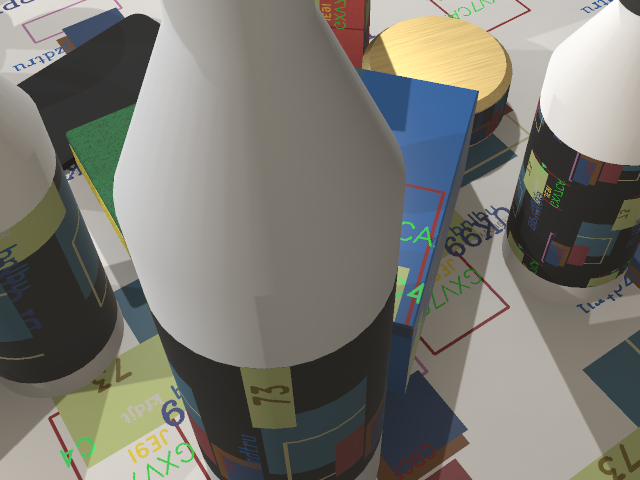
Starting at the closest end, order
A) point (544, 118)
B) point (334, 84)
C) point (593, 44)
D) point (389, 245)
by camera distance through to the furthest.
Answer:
point (334, 84), point (389, 245), point (593, 44), point (544, 118)

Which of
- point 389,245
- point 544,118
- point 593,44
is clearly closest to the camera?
point 389,245

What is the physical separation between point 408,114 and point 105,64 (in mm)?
211

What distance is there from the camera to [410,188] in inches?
14.60

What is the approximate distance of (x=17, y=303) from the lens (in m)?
0.319

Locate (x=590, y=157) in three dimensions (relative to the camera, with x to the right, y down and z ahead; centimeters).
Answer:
(10.7, -3.3, 32.5)

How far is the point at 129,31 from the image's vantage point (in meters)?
0.524

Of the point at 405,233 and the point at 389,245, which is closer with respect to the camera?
the point at 389,245

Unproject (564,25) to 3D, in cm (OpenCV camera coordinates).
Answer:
(15.9, -13.9, 53.0)

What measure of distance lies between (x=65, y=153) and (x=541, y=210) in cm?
26.3

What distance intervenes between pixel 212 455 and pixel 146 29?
322mm

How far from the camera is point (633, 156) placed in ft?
1.042

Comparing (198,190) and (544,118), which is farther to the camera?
(544,118)

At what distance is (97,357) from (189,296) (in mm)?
198

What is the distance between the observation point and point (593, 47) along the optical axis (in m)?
0.308

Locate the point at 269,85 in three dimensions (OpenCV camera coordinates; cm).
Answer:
(-1.0, -3.1, 16.6)

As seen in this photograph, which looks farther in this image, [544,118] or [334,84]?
[544,118]

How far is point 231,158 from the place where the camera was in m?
0.173

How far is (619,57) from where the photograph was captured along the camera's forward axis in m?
0.300

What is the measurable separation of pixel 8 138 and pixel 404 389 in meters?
0.200

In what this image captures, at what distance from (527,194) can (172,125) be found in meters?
0.234

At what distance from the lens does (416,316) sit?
1.087 feet

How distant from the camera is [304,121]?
17.3cm
